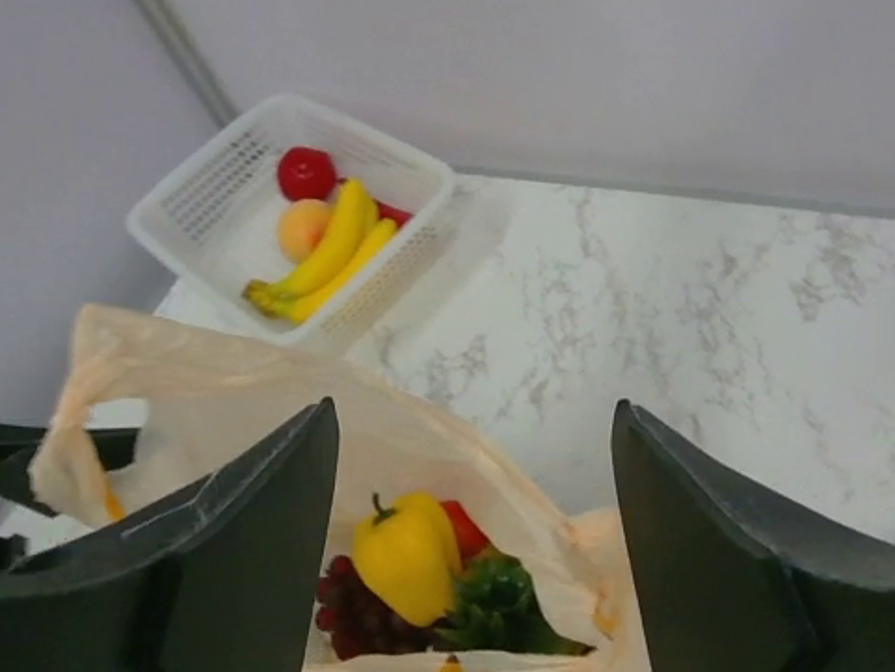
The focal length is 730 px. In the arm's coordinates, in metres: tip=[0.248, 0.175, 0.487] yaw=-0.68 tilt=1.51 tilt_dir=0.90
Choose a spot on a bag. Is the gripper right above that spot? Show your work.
Bag: at (216, 391)
Spot straight below the gripper: (612, 664)
Gap right in the picture ≈ -0.162 m
Gap up in the picture ≈ 0.108 m
Picture right, in the arm's axes = (cos(yaw), sin(yaw)) = (cos(-0.68), sin(-0.68)) = (0.778, -0.629)
Picture up, in the arm's axes = (-sin(yaw), cos(yaw)) = (0.629, 0.778)
Move = gap right · picture right + gap up · picture up = -0.162 · (0.778, -0.629) + 0.108 · (0.629, 0.778) = (-0.058, 0.186) m
Target = tip + move = (0.248, 0.175) + (-0.058, 0.186) = (0.190, 0.361) m
Distance to move = √((-0.058)² + 0.186²) = 0.195 m
Lined up (within 0.02 m)? 0.195 ≥ 0.02, so no
